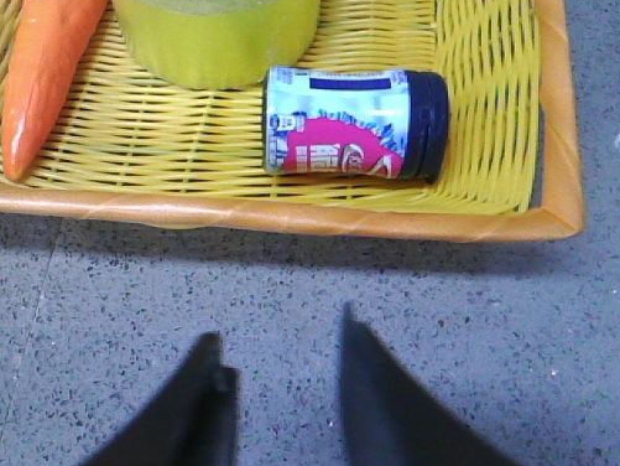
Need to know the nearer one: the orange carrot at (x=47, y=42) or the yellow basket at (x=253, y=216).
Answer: yellow basket
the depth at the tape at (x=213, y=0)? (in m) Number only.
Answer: 0.273
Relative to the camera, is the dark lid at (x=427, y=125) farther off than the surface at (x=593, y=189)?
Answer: Nope
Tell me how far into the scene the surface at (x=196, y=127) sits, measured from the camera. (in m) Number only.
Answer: 0.302
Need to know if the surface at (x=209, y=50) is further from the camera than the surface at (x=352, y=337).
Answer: Yep
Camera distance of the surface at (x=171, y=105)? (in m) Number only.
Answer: 0.309
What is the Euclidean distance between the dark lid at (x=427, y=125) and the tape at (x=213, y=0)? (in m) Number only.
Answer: 0.113
